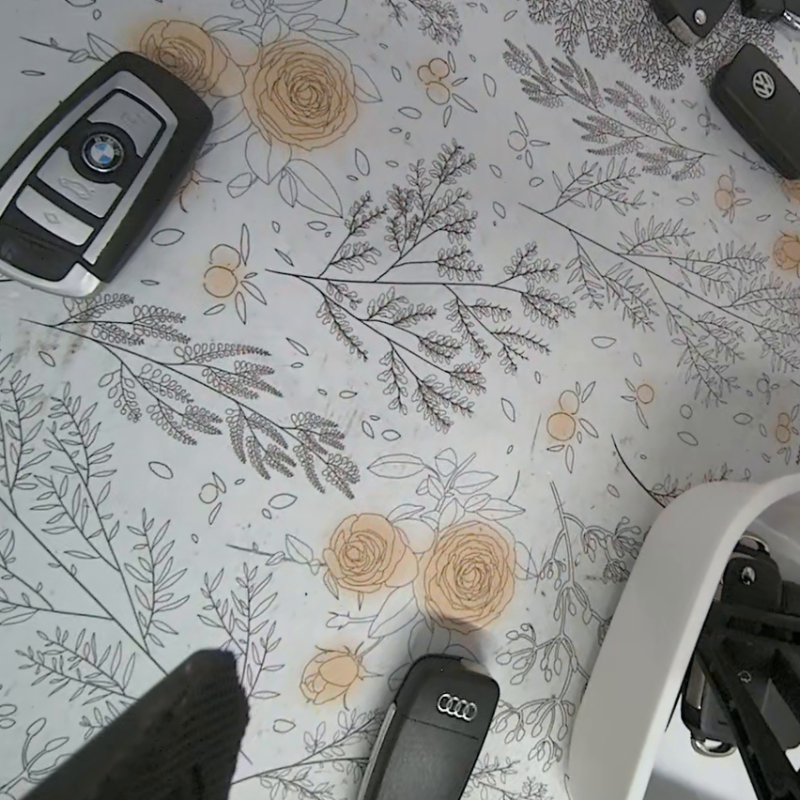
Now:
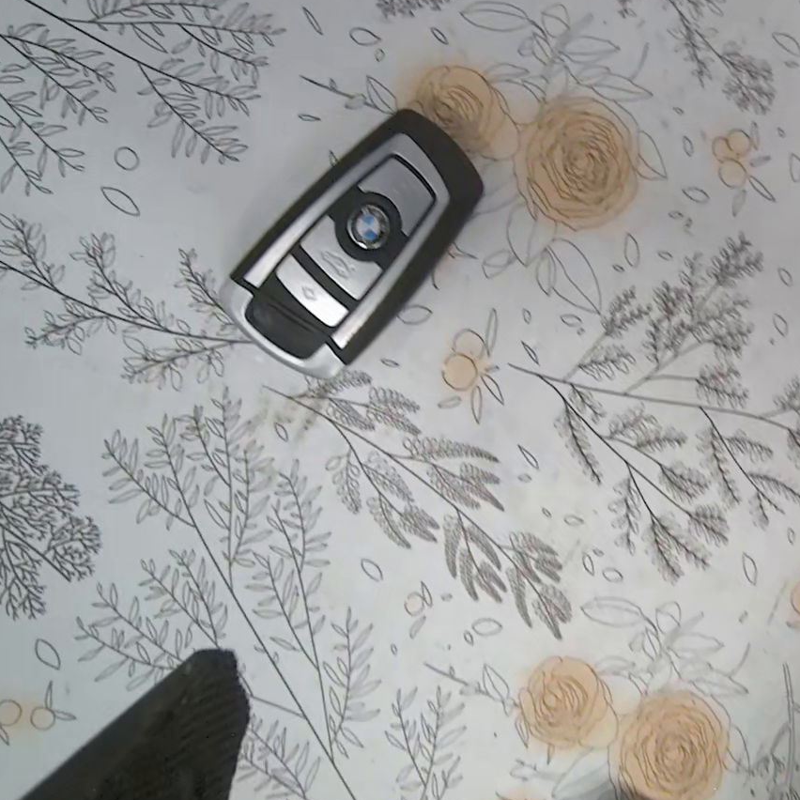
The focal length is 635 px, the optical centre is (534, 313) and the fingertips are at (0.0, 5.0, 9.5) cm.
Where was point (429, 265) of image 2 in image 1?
[172, 187]
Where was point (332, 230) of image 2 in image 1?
[67, 159]
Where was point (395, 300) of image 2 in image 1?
[142, 217]
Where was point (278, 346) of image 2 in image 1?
[28, 272]
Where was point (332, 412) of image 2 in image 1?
[98, 334]
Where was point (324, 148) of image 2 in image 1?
[53, 99]
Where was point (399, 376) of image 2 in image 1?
[161, 293]
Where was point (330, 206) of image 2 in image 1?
[61, 137]
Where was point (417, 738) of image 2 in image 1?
[231, 614]
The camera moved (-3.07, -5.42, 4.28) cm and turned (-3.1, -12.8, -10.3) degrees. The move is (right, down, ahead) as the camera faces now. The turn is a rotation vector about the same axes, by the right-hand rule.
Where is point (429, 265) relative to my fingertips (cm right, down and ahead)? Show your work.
Same point in image 1: (172, 187)
Lens distortion: small
With the camera's turn undone = (172, 187) rotated by (3.1, 12.8, 10.3) degrees = (365, 118)
Parallax in y = 118 - 265 = -147 px
Pixels from centre = 118 - 313 = -195 px
Depth = (focal length × move down - pixels from centre × move ahead) / parallax = (635 × (-5.42) - (-195) × 4.28) / (-147) = (-3441.7 - (-834.6)) / (-147) = -2607.1 / (-147) = 17.7 cm
Right of the camera = (x - centre x) × depth / focal length = (429 - 534) × 17.7 / 635 = -2.9 cm
Down from the camera = (y - centre y) × depth / focal length = (265 - 313) × 17.7 / 635 = -1.3 cm
Offset = (right, down, depth) - fingertips = (-2.9, -1.3, 17.7) - (0.0, 5.0, 9.5) = (-2.9, -6.3, 8.2) cm
Between the fingers? no
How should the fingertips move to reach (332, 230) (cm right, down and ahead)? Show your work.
Same point in image 1: (67, 159)
Lens distortion: small
With the camera's turn undone = (67, 159) rotated by (3.1, 12.8, 10.3) degrees = (284, 81)
Parallax in y = 81 - 230 = -149 px
Pixels from centre = 81 - 313 = -232 px
Depth = (focal length × move down - pixels from centre × move ahead) / parallax = (635 × (-5.42) - (-232) × 4.28) / (-149) = (-3441.7 - (-992.96)) / (-149) = -2448.74 / (-149) = 16.4 cm
Right of the camera = (x - centre x) × depth / focal length = (332 - 534) × 16.4 / 635 = -5.2 cm
Down from the camera = (y - centre y) × depth / focal length = (230 - 313) × 16.4 / 635 = -2.1 cm
Offset = (right, down, depth) - fingertips = (-5.2, -2.1, 16.4) - (0.0, 5.0, 9.5) = (-5.2, -7.1, 6.9) cm
Between the fingers? no
